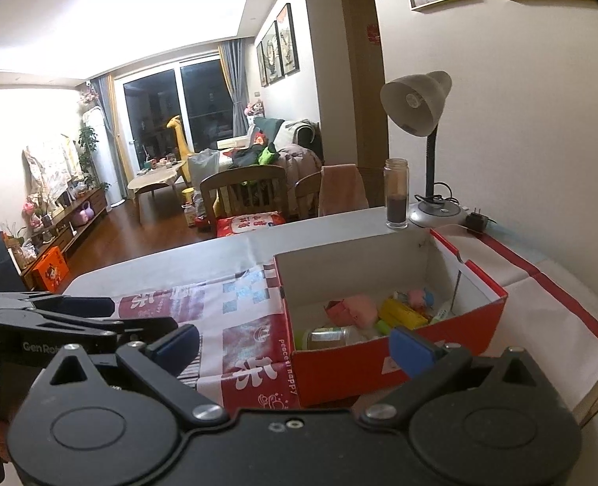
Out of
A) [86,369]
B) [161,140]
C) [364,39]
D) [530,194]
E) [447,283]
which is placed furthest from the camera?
[161,140]

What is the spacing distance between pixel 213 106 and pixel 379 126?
125.97 inches

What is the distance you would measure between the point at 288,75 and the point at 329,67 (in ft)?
2.610

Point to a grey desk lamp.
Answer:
(418, 101)

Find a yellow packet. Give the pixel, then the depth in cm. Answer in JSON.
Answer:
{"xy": [404, 311], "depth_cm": 39.9}

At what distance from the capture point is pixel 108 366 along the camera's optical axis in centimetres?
6.9

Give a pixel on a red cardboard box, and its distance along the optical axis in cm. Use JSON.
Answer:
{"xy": [361, 361], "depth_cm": 28.7}

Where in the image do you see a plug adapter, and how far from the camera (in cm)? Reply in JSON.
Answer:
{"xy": [477, 221], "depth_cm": 65.2}

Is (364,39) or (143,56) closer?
(364,39)

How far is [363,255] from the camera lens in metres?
0.479

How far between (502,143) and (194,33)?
4240 millimetres

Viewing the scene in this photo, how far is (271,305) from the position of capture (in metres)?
0.507

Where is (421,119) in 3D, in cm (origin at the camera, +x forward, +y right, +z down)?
(55.4, 26.2, -26.8)

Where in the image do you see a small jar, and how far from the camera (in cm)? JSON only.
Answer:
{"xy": [329, 337], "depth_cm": 35.0}

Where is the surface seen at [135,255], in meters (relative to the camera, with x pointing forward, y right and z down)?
(2.484, -1.553, 0.098)

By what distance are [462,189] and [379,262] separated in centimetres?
61.2

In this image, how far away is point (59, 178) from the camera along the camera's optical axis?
2745 millimetres

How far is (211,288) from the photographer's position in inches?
23.14

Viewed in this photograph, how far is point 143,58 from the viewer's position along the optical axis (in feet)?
11.420

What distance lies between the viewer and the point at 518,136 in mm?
589

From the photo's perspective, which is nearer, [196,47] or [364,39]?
[364,39]

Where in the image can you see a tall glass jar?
[396, 195]

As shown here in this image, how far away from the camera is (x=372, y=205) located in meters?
1.286
